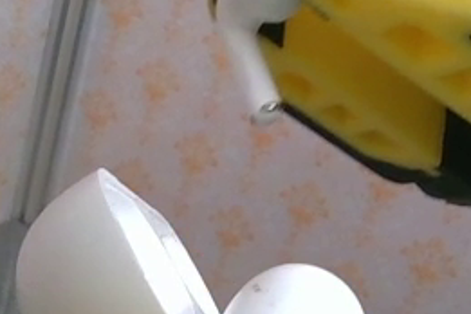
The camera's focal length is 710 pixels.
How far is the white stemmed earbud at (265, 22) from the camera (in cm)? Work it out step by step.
Actual size: about 1.4 cm
Endpoints: (224, 39), (294, 12)
Apparent size = sqrt((294 - 224)^2 + (39 - 12)^2) = 75 px
Depth = focal length * actual size / apparent size = 710 * 1.4 / 75 = 13.3 cm
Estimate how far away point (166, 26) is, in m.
0.79
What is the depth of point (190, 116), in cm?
79.4
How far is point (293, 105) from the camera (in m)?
0.16
